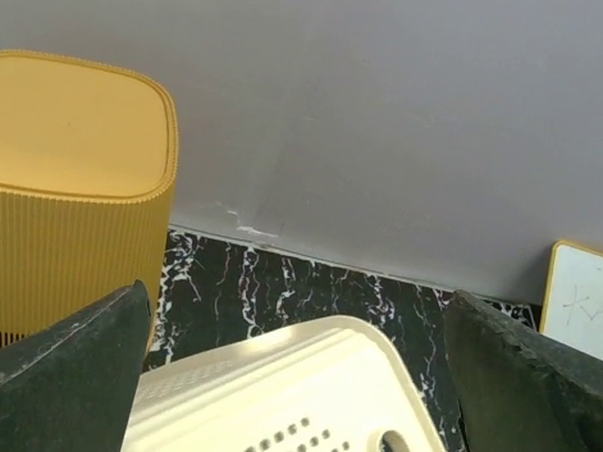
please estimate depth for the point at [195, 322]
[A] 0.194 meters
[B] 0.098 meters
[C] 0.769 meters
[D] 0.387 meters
C

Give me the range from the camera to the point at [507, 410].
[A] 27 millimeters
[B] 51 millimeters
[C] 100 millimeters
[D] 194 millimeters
C

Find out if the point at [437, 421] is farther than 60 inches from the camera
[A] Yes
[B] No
B

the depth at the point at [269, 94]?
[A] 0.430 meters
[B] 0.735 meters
B

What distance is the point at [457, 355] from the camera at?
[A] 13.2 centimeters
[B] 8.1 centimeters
A

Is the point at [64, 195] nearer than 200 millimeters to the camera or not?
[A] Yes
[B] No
B

